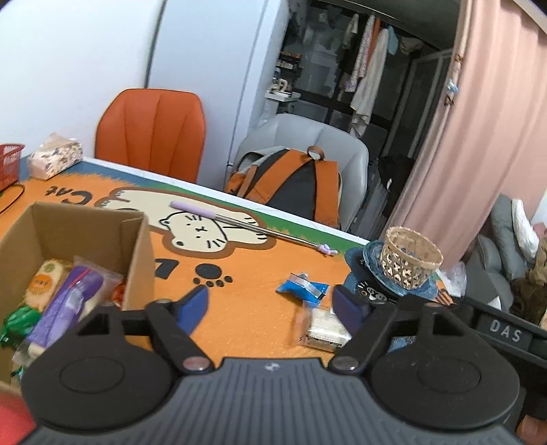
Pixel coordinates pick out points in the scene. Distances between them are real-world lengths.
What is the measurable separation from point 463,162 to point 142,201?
1762mm

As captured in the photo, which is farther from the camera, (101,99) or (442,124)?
(442,124)

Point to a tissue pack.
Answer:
(54, 159)

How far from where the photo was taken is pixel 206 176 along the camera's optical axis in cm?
116.0

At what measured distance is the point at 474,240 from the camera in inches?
61.85

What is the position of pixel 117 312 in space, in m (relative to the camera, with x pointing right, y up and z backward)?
(-0.060, -0.033, -0.082)

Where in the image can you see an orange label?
(44, 282)

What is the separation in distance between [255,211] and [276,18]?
90.5cm

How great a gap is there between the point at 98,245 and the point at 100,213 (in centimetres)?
3.8

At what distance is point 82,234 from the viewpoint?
0.221 m

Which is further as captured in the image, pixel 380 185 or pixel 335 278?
pixel 380 185

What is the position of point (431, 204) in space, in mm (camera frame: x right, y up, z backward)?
(1070, 162, -1451)

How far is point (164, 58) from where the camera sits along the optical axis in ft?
2.929

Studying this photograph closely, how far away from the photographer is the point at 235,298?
0.314 meters

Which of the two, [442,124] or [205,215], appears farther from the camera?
[442,124]

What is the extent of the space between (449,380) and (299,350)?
247mm

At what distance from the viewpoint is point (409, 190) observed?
4.817ft

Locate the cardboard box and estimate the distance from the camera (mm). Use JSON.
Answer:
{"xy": [85, 236], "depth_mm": 223}

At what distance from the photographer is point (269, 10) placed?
76.4cm

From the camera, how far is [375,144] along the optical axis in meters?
2.989

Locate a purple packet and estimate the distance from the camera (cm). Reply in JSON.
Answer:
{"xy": [64, 304], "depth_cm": 15.9}
